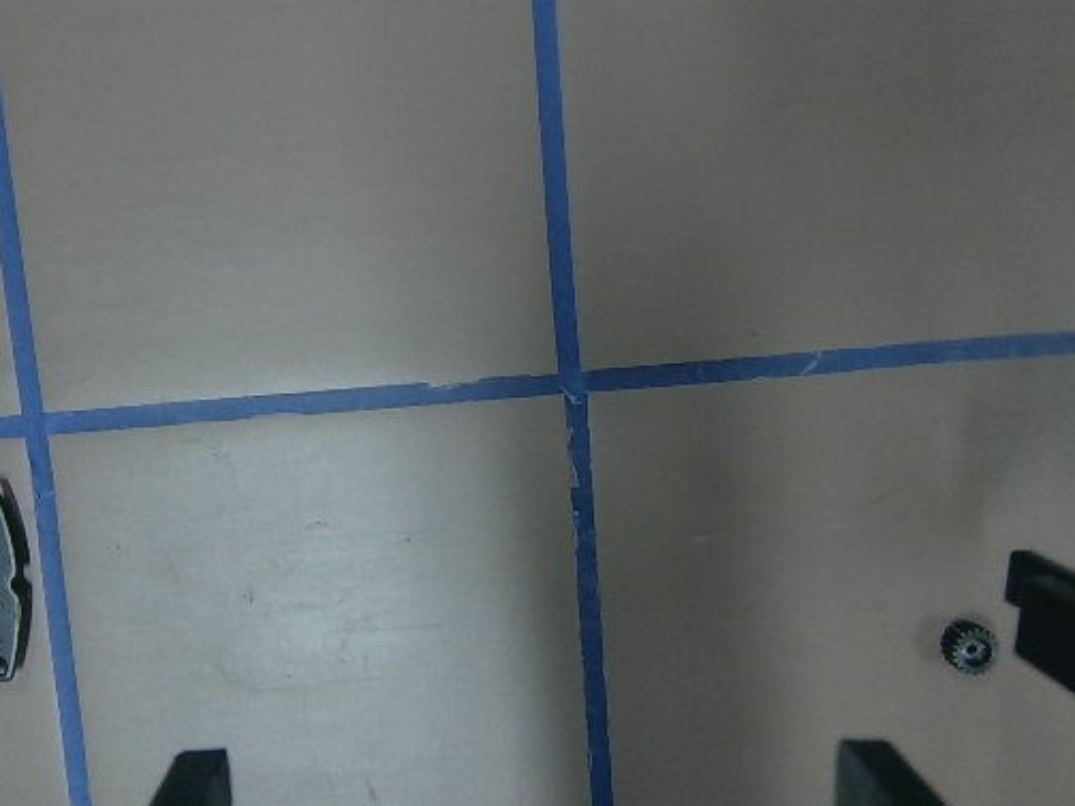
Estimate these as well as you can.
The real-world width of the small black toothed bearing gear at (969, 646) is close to 26 millimeters.
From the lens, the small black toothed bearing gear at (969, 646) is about 441 millimeters away.
